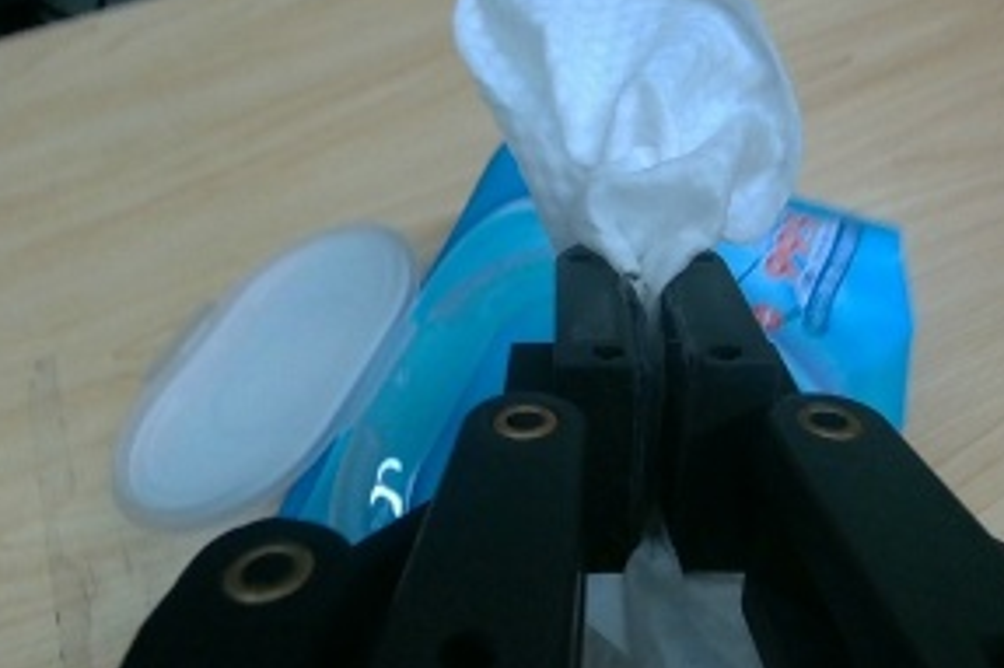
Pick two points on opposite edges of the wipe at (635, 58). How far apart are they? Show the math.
Real size ≈ 4.3 cm
Edges: (503, 125), (750, 1)
Size in the image = √((750 − 503)² + (125 − 1)²) = 276 px
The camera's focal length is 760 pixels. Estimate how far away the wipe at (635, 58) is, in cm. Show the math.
Distance = focal length × real size / size in the image = 760 × 4.3 / 276 = 11.8 cm
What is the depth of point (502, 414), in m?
0.074
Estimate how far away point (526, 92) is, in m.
0.120
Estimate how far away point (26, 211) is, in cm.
28.9
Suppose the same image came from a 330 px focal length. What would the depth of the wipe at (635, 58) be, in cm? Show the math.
Distance = focal length × real size / size in the image = 330 × 4.3 / 276 = 5.1 cm
